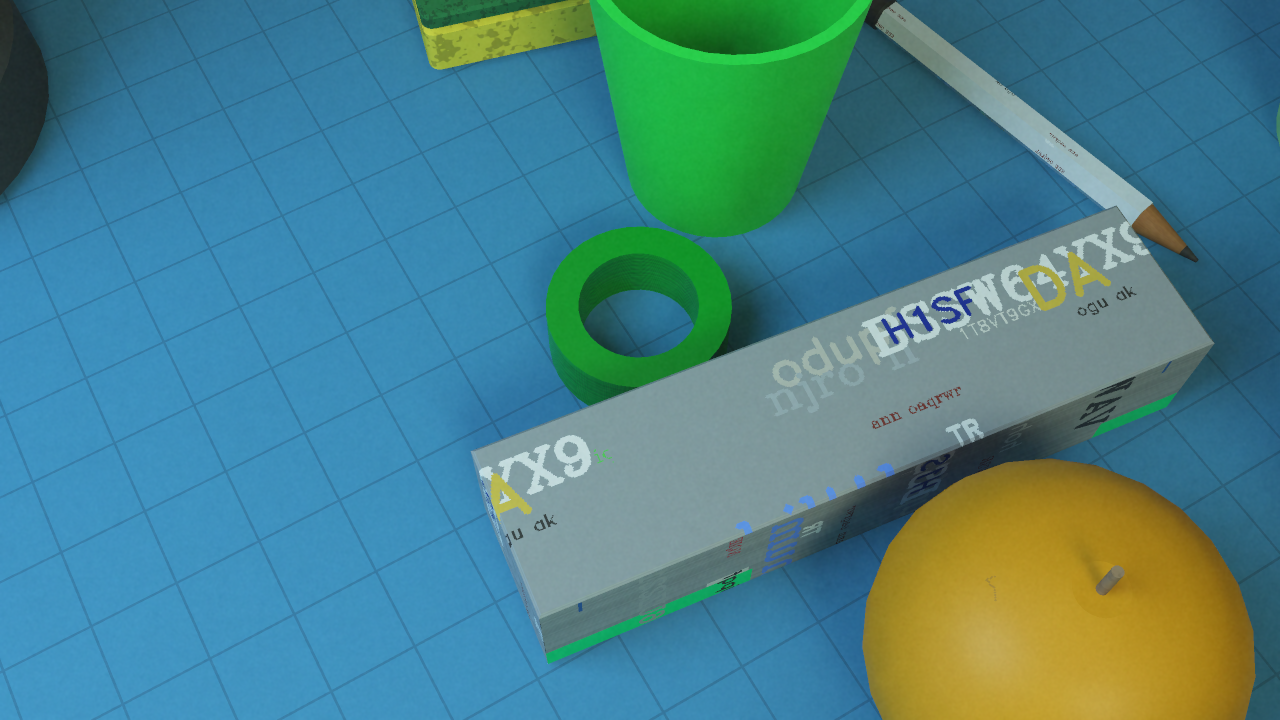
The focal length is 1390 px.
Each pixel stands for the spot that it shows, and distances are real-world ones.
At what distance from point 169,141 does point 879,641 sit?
259 millimetres

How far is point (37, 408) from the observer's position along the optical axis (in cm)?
37.6

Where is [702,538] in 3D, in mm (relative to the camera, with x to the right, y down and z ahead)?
(14, 41, 319)

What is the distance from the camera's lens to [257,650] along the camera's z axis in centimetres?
34.5

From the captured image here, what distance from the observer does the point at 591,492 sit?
0.325 metres

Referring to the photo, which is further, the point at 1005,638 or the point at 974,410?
the point at 974,410

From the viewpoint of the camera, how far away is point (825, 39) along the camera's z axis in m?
0.323

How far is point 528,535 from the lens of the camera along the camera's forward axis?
320mm

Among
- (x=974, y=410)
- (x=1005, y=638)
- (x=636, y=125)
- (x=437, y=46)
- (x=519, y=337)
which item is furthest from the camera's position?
(x=437, y=46)

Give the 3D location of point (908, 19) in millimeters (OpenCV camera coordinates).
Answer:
(82, -105, 428)

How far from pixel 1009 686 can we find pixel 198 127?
0.287m

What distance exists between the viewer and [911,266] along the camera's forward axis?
0.398 metres

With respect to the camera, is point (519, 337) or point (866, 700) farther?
point (519, 337)

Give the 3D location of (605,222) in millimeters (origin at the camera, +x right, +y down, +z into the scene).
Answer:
(-10, -40, 405)

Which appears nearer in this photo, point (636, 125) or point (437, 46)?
point (636, 125)

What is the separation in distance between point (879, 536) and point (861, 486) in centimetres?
3.8

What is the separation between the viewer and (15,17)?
403 millimetres

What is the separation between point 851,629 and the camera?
1.140ft

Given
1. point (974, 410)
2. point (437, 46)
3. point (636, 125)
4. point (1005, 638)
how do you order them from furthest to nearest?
point (437, 46)
point (636, 125)
point (974, 410)
point (1005, 638)

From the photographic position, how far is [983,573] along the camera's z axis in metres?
0.281

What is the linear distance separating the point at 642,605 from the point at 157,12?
0.829ft

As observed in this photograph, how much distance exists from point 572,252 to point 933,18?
0.495 ft

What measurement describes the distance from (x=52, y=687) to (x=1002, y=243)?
0.916ft
